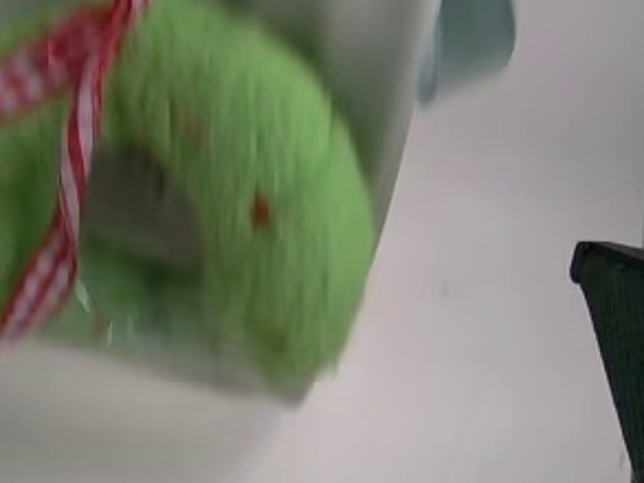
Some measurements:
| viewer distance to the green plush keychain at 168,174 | 12.3 cm |
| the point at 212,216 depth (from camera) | 12.0 cm |
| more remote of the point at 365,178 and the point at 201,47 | the point at 365,178 |
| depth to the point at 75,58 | 11.3 cm |
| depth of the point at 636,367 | 9.6 cm |
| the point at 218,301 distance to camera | 12.6 cm |
